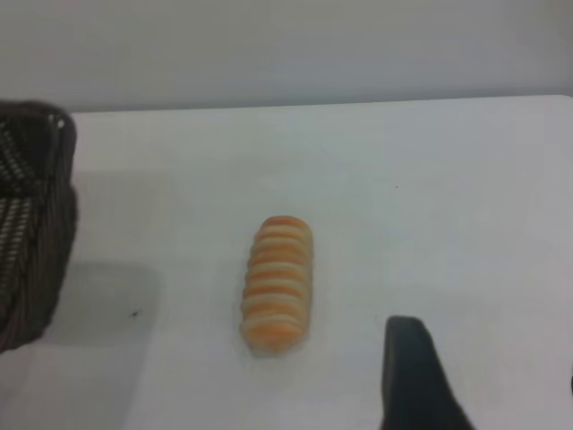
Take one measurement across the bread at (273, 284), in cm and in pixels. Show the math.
Real size ≈ 6.4 cm
Endpoints: (244, 281), (312, 288)
Size in the image = √((312 - 244)² + (288 - 281)²) = 68 px
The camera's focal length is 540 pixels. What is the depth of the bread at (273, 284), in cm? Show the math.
Depth = focal length × real size / size in the image = 540 × 6.4 / 68 = 50.8 cm
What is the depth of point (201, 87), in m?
0.756
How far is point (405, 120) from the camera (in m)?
0.700
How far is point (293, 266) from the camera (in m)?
0.509
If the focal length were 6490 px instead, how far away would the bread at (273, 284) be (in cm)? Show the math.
Depth = focal length × real size / size in the image = 6490 × 6.4 / 68 = 610.8 cm
